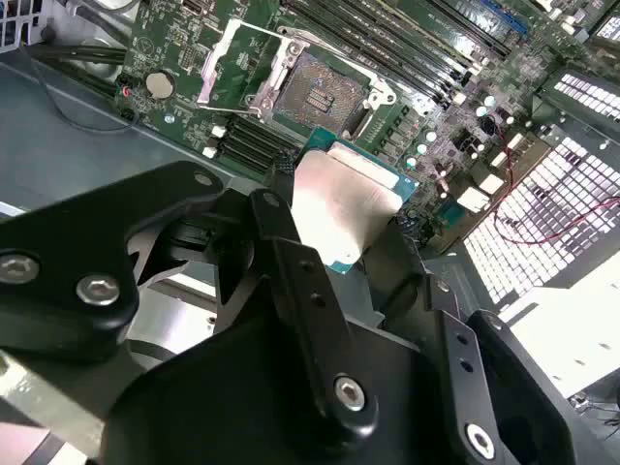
Need the camera-distance difference: point (x=536, y=184) minus point (x=331, y=160). Looks like 14.6 cm.
Camera-to-cpu cover at pixel (x=243, y=58) range? Roughly 28.5 cm from the viewpoint.
How far from the camera would you say point (x=611, y=310) is? Around 45.1 cm.
Measure the straight-line distance from point (x=611, y=310) to the cpu cover at pixel (x=243, y=58). Looks like 49.4 cm.
How distant is point (x=263, y=123) from point (x=331, y=160)? It comes to 19.0 cm.
